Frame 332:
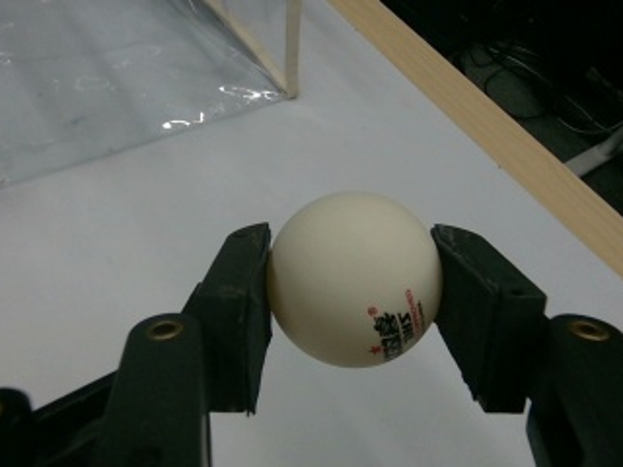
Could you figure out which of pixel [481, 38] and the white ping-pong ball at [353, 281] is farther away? Of pixel [481, 38] and the white ping-pong ball at [353, 281], the one farther from the camera is pixel [481, 38].
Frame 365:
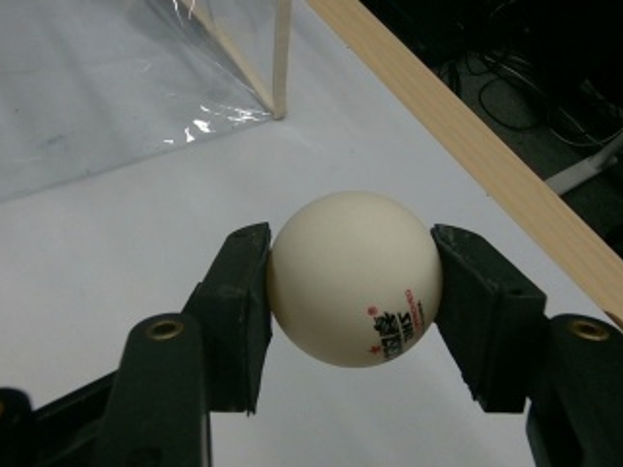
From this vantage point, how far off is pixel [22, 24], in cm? The camera sees pixel [22, 24] at a depth of 33.1cm.
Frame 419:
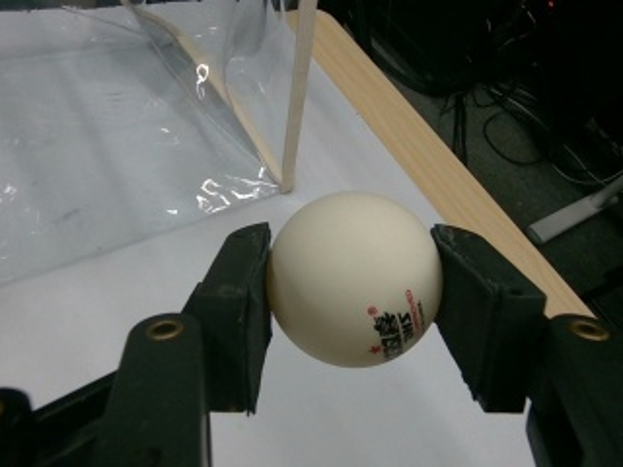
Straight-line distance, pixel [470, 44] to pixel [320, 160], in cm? distance from pixel [470, 44] to pixel [320, 160] is roughly 132.3cm
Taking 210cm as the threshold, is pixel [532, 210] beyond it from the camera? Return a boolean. false
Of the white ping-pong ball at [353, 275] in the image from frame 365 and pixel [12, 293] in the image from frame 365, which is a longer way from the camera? In terms of distance to the camera, between the white ping-pong ball at [353, 275] in the image from frame 365 and pixel [12, 293] in the image from frame 365 the larger belongs to pixel [12, 293] in the image from frame 365.
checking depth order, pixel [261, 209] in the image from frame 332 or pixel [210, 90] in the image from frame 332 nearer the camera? Between pixel [210, 90] in the image from frame 332 and pixel [261, 209] in the image from frame 332, the nearer to the camera turns out to be pixel [261, 209] in the image from frame 332.
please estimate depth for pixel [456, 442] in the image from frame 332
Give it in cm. The camera sees pixel [456, 442] in the image from frame 332 at a depth of 22.4cm.
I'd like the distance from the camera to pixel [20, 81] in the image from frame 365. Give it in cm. Pixel [20, 81] in the image from frame 365 is at a depth of 30.1cm.
